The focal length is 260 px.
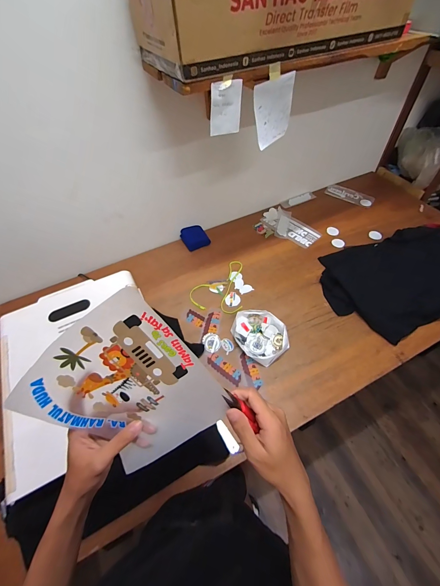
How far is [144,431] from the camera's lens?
35.5 cm

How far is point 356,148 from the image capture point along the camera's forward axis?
4.629ft

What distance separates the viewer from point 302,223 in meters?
1.274

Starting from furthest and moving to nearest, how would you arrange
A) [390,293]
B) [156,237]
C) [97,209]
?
[156,237] → [97,209] → [390,293]

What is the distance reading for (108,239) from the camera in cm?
109.9

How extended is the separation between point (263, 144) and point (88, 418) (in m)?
0.741

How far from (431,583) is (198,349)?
1.474 meters

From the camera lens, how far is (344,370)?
32.92 inches

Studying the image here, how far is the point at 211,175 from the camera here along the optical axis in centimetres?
111.1

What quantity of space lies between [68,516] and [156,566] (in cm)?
14.6

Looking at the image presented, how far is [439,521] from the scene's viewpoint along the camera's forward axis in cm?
122.2

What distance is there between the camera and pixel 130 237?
112.7 centimetres

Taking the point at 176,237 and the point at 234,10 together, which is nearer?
the point at 234,10

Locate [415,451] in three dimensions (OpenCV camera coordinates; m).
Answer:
(1.070, 0.866, 1.419)

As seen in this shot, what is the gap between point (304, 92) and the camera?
108.5 centimetres

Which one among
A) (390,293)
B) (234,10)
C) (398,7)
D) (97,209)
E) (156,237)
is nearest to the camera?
(234,10)

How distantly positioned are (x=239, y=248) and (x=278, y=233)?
0.214 metres

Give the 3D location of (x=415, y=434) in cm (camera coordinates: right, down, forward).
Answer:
(109.5, 79.8, 145.7)

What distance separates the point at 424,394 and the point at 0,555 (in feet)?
6.599

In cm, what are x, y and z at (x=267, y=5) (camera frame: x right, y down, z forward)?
(9.4, -56.6, 51.0)

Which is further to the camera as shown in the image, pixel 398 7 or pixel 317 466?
pixel 317 466

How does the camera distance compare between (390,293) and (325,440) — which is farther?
(325,440)

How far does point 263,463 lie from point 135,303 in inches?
9.28
